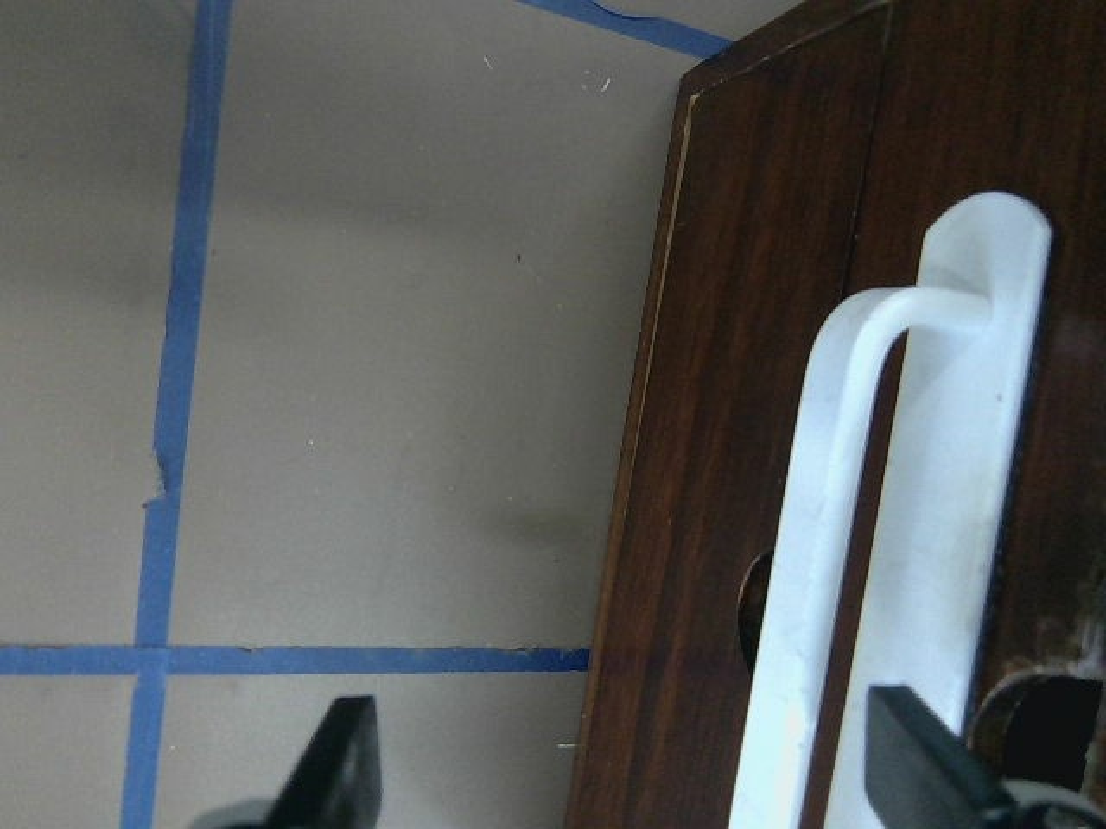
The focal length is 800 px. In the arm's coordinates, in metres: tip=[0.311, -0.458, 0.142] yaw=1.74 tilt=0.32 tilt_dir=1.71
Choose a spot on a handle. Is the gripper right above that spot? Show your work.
Handle: pixel (973, 303)
Where the gripper would land: (465, 534)
Gap right in the image ~ 0.068 m
Gap up in the image ~ 0.080 m
Image right, in the arm's axes = (cos(yaw), sin(yaw)) = (cos(1.74), sin(1.74)) = (-0.168, 0.986)
Image up, in the arm's axes = (-sin(yaw), cos(yaw)) = (-0.986, -0.168)
Move = gap right * image right + gap up * image up = 0.068 * (-0.168, 0.986) + 0.080 * (-0.986, -0.168) = (-0.090, 0.054) m
New position = tip + move = (0.311, -0.458) + (-0.090, 0.054) = (0.221, -0.404) m
Length of the move = sqrt((-0.090)**2 + 0.054**2) = 0.105 m
Lined up (within 0.02 m)? 0.105 >= 0.02, so no
